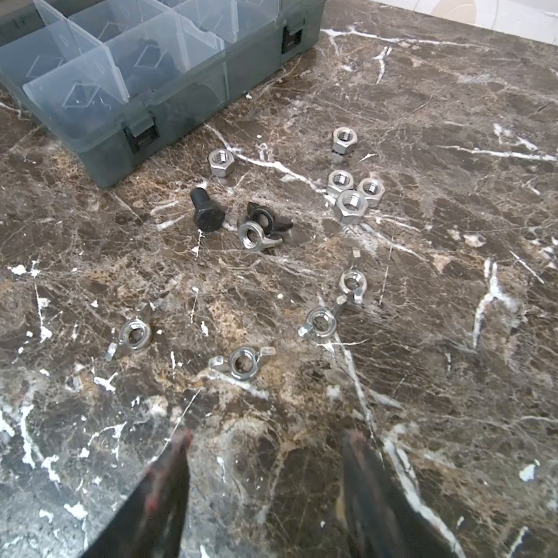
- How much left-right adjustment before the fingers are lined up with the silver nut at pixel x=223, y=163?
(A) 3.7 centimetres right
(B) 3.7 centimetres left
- B
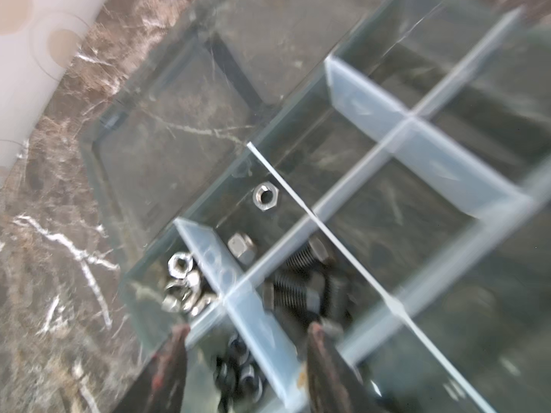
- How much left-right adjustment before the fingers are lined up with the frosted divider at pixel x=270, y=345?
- 1.5 centimetres right
